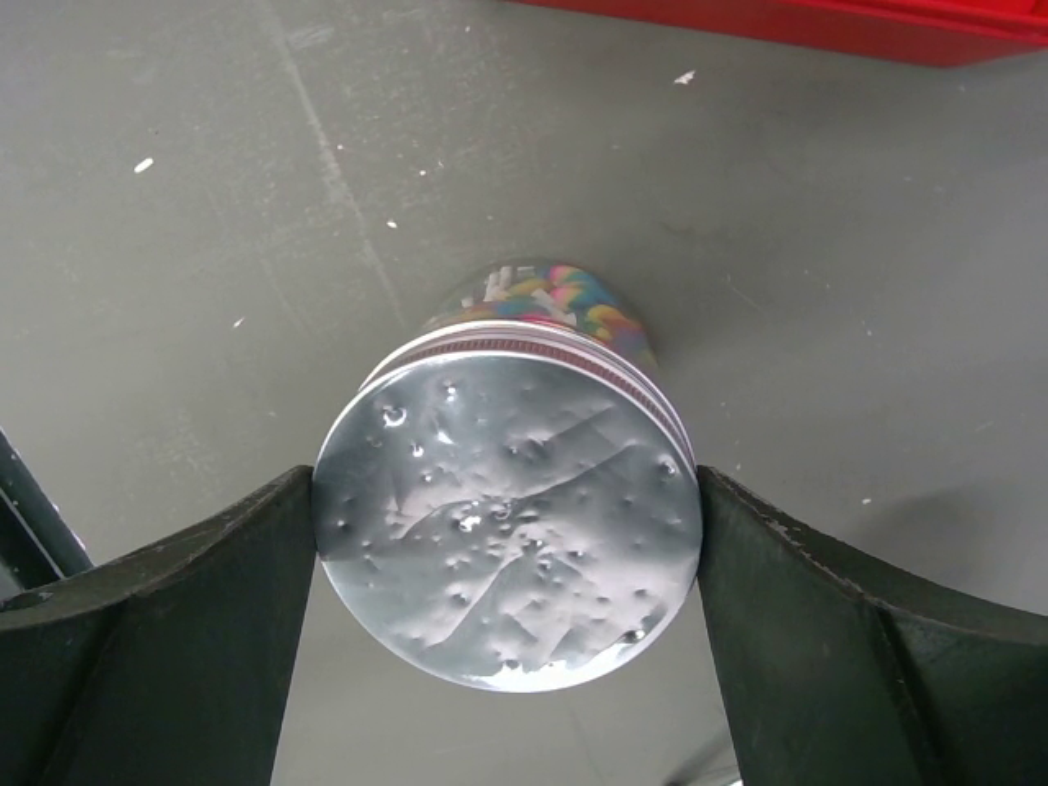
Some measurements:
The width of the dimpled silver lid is 80mm.
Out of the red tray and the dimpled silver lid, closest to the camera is the dimpled silver lid.
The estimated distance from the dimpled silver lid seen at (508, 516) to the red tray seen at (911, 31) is 153mm.
